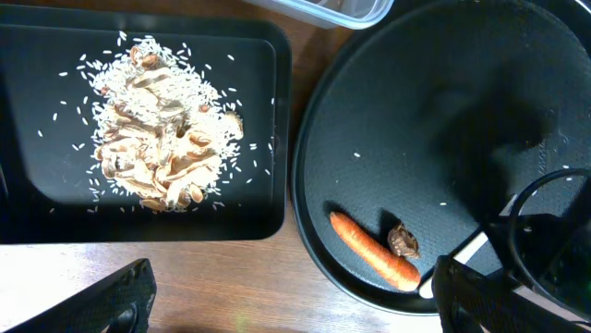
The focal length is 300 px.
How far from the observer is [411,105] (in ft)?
0.98

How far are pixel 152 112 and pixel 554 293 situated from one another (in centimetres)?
37.3

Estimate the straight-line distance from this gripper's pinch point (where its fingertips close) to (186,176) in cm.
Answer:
21.3

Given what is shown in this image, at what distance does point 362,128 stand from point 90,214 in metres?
0.28

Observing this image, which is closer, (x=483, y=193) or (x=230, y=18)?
(x=230, y=18)

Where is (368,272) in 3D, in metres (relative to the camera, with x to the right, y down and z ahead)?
(0.085, 0.122, 0.349)

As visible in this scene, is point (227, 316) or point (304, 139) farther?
point (227, 316)

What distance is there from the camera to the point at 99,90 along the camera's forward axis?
26.0cm

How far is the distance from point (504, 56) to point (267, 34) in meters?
0.23

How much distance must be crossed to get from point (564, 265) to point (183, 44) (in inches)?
14.51

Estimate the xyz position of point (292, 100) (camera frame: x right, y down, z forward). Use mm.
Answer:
(-4, -64, 286)

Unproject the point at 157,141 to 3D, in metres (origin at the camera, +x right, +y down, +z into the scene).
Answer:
(-0.124, -0.023, 0.267)

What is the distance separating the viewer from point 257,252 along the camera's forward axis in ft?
1.08

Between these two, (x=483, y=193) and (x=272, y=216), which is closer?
(x=272, y=216)

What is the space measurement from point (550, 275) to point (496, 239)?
0.07m

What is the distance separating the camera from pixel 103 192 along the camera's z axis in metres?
0.29

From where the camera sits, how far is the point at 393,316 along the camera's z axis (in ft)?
1.24

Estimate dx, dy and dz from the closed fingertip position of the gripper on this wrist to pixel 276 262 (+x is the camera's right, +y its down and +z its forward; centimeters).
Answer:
(-2.1, 7.2, 23.9)

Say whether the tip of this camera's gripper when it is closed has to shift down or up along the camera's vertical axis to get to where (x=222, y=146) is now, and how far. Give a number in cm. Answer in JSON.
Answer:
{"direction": "up", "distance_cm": 5.3}

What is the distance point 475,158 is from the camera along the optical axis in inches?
12.69

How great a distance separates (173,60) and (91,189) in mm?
147

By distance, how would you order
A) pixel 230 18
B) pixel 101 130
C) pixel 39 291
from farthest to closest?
pixel 39 291, pixel 101 130, pixel 230 18

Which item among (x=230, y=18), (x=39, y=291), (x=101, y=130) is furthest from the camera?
(x=39, y=291)

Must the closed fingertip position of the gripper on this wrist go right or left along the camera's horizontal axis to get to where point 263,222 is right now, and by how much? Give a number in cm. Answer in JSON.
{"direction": "left", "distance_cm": 3.2}

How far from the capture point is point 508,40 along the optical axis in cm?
28.8

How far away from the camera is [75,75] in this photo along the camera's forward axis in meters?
0.26

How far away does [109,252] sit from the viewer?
310 millimetres
